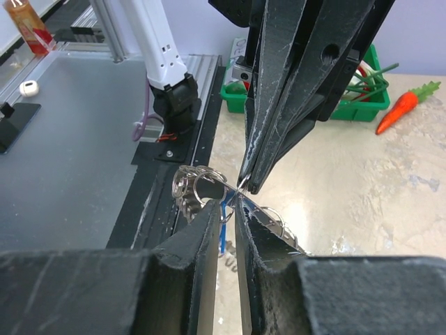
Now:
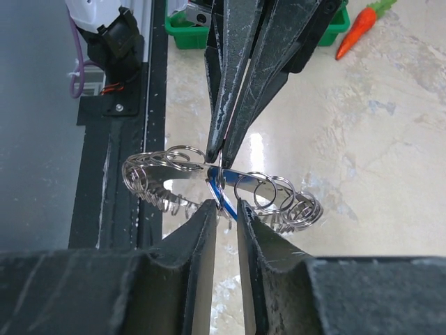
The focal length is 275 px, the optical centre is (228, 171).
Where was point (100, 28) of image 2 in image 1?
[166, 86]
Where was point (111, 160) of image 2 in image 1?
[153, 197]
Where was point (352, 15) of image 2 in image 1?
[393, 97]
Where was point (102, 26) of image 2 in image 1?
[168, 84]
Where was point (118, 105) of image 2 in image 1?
[168, 152]
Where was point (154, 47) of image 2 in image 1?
[209, 109]
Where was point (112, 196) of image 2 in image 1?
[146, 230]
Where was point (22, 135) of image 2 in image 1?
[86, 166]
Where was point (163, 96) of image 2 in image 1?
[209, 149]
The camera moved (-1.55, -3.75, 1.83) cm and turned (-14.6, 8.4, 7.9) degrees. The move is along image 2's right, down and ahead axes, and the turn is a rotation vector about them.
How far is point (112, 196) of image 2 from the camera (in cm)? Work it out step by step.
In image 1: (146, 230)
Lens distortion: small
Corrected for the turn = (146, 230) rotated by (14.6, -8.4, -7.9) degrees = (107, 174)
Disparity in y = 174 - 196 = -22 px
Pixels from centre = 174 - 171 = 3 px
Depth = (focal length × move down - pixels from centre × move ahead) / disparity = (275 × (-3.75) - 3 × 1.83) / (-22) = (-1031.25 - 5.49) / (-22) = -1036.74 / (-22) = 47.1 cm
